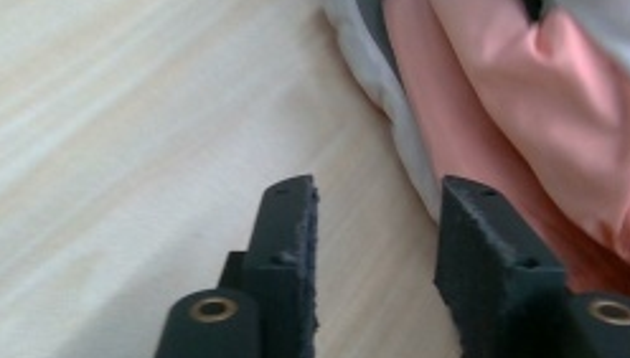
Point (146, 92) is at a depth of 18.0 cm.
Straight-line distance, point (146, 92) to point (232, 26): 4.1 cm.
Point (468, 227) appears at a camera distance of 9.1 cm.
